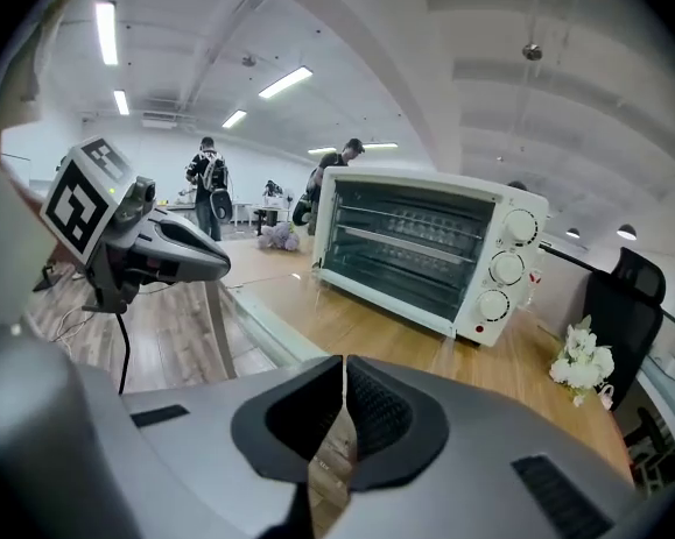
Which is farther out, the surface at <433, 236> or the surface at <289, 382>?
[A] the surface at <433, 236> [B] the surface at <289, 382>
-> A
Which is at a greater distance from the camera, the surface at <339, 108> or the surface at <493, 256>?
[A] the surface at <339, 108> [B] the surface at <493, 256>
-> A
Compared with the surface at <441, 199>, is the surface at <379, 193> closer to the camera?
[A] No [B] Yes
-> A
